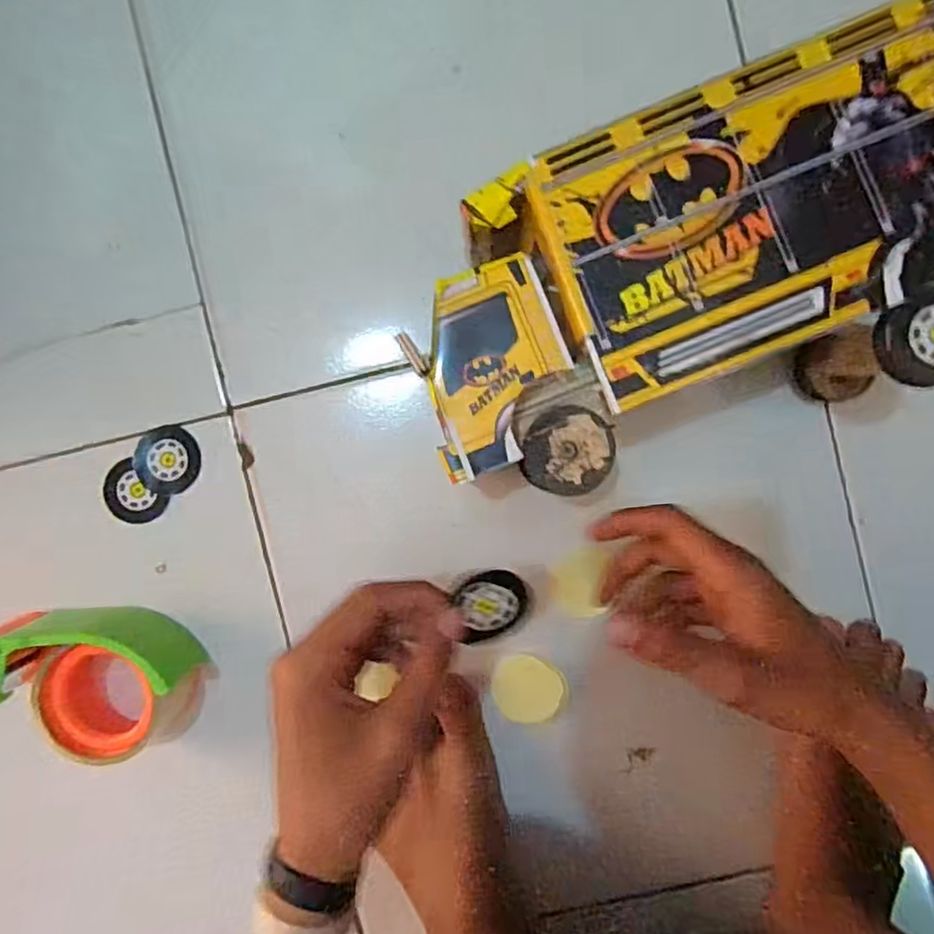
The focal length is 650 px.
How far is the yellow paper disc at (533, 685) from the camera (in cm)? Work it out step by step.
Edges: (490, 689), (567, 689)
True span ≈ 5.4 cm
Apparent span = 567 - 490 = 77 px
Distance from the camera = focal length × true span / apparent span = 650 × 5.4 / 77 = 45.6 cm
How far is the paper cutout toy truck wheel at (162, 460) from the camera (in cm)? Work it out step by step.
Edges: (167, 425), (167, 496)
True span ≈ 5.0 cm
Apparent span = 496 - 425 = 71 px
Distance from the camera = focal length × true span / apparent span = 650 × 5.0 / 71 = 45.8 cm
